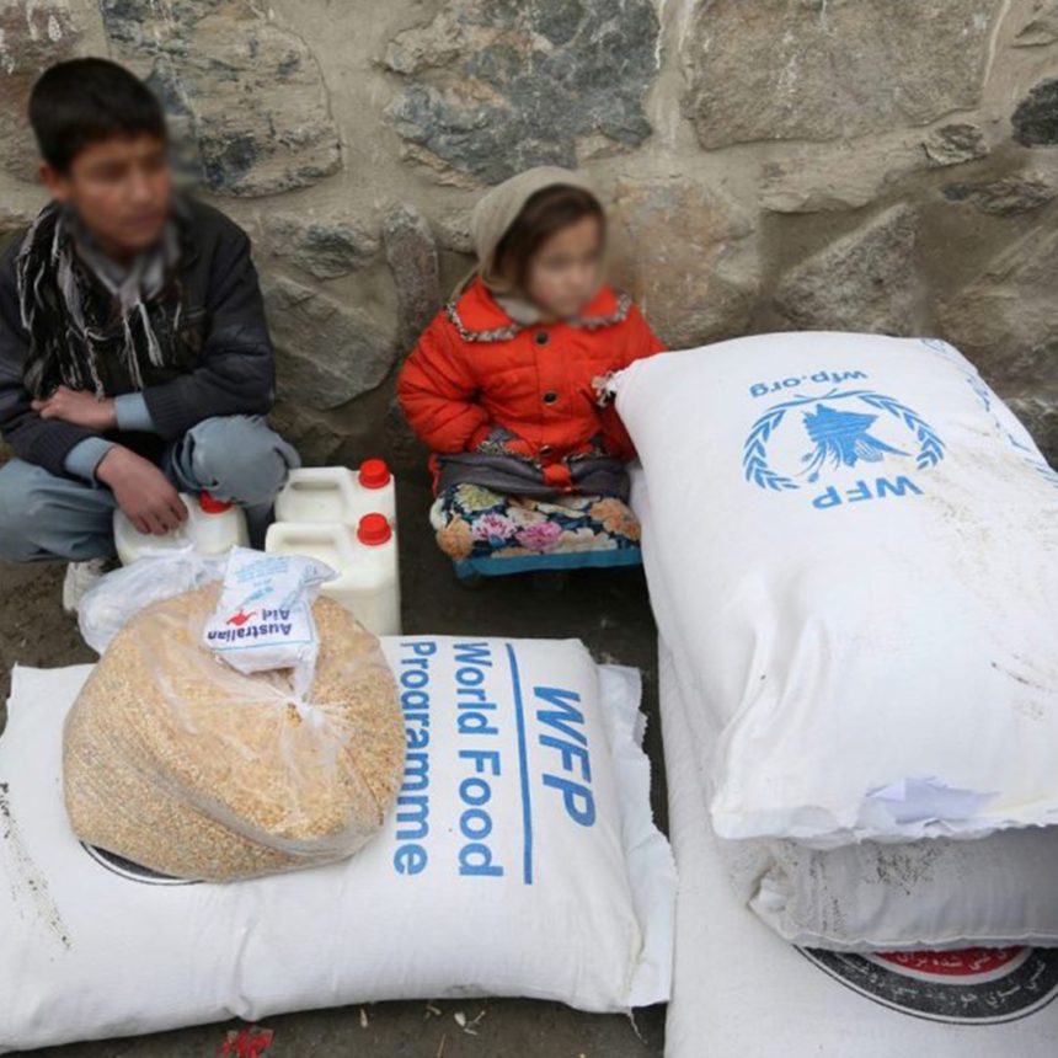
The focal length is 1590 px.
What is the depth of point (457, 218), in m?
2.63
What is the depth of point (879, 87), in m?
2.54
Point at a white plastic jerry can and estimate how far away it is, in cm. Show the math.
Pixel: (194, 532)
Opposite edges: (115, 543), (245, 521)
Size in pixels = sqrt((245 - 115)^2 + (543 - 521)^2) = 132 px
Physical size: about 21.7 cm
Distance = focal length * physical size / size in pixels = 1590 * 21.7 / 132 = 261.4 cm
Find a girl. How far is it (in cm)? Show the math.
Pixel: (528, 389)
Opposite edges: (524, 566), (543, 167)
Size in pixels = sqrt((543 - 524)^2 + (566 - 167)^2) = 399 px
Physical size: about 66.5 cm
Distance = focal length * physical size / size in pixels = 1590 * 66.5 / 399 = 265.0 cm
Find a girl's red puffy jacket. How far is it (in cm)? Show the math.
Pixel: (521, 377)
Opposite edges: (397, 389), (663, 347)
Size in pixels = sqrt((663 - 397)^2 + (389 - 347)^2) = 269 px
Physical size: about 44.4 cm
Distance = focal length * physical size / size in pixels = 1590 * 44.4 / 269 = 262.4 cm
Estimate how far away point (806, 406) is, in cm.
236.9
